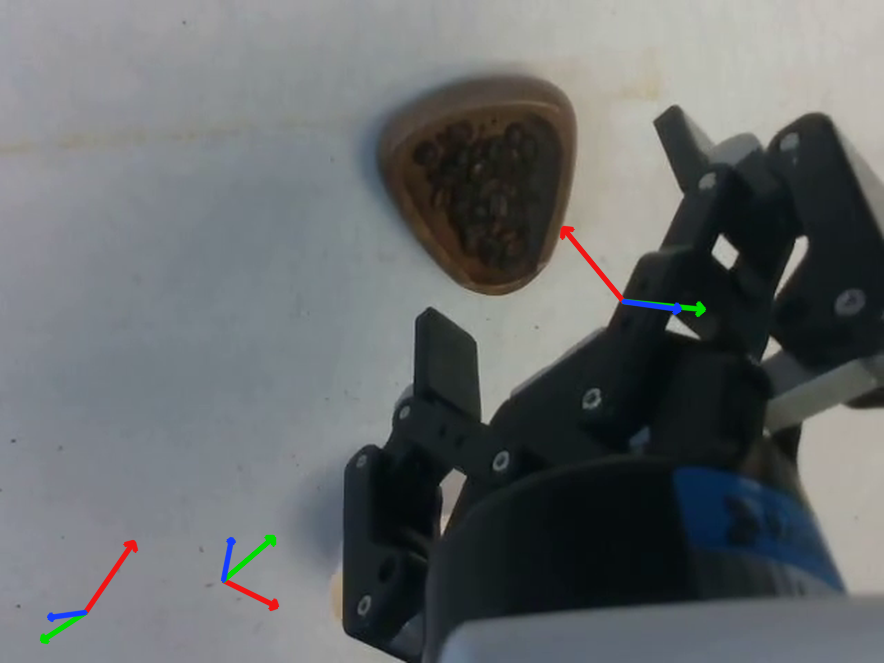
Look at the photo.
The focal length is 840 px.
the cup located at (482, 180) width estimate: 7.2 cm
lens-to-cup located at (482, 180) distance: 33.8 cm
